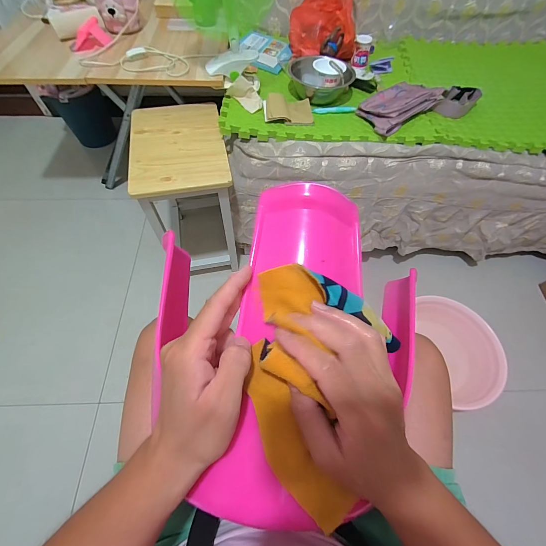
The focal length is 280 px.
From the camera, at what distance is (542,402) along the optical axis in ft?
3.293

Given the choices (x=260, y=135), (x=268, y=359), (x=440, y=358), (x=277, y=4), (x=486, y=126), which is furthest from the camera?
(x=277, y=4)

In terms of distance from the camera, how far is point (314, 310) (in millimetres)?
213

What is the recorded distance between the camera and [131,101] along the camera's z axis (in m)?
0.932

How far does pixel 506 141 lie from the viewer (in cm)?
76.2

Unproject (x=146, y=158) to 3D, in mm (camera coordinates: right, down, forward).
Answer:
(-315, -286, 693)

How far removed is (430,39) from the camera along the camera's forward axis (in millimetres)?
1084

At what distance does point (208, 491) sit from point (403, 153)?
0.809m

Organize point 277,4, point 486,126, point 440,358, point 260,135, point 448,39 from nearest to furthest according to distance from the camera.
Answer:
point 440,358
point 260,135
point 486,126
point 277,4
point 448,39

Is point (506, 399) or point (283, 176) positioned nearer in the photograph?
point (283, 176)

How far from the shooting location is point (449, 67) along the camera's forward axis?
100.6cm

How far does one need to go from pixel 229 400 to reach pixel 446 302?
98.3cm

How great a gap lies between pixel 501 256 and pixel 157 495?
1376mm

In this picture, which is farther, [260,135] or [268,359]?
[260,135]

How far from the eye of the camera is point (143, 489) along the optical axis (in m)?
0.188

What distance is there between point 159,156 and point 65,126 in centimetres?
111.1

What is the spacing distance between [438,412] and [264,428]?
12.75 inches

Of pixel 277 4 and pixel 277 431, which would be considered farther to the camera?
pixel 277 4

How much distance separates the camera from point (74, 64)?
75.3 cm

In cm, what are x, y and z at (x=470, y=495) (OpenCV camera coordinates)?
(77.7, 87.5, 112.7)

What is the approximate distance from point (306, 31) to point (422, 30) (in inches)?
20.77

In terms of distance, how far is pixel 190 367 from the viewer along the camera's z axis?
17.8 cm

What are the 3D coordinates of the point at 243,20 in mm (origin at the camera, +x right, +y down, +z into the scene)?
(-103, -877, 967)
